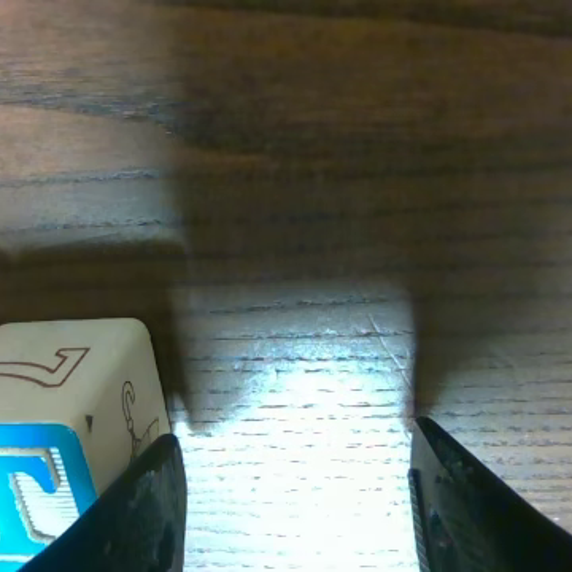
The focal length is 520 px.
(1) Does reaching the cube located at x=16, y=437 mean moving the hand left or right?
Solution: left
